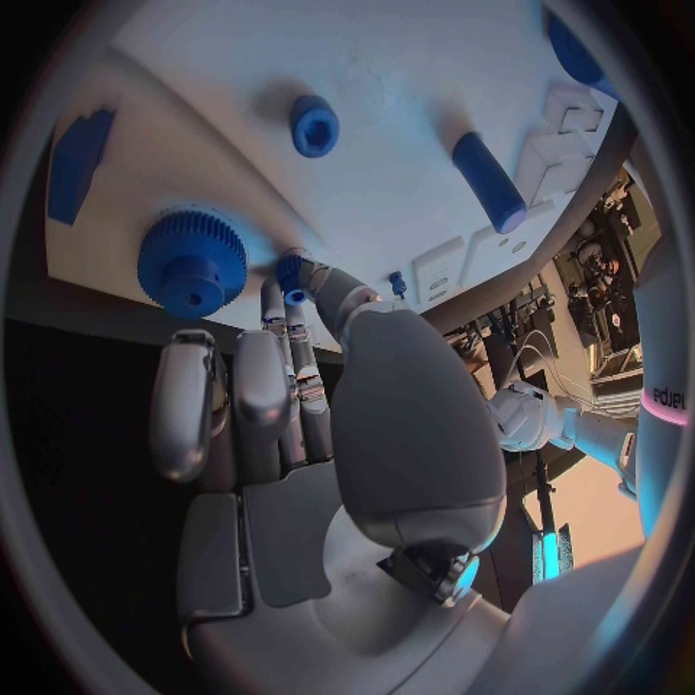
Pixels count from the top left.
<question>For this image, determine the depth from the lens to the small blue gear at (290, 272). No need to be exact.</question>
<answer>0.11 meters</answer>
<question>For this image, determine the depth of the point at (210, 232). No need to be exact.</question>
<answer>0.07 meters</answer>
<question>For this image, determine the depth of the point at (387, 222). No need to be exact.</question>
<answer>0.11 meters</answer>
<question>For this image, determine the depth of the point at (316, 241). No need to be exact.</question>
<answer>0.11 meters</answer>
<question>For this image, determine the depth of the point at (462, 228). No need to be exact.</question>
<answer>0.14 meters</answer>
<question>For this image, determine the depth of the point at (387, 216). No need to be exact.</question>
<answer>0.10 meters</answer>
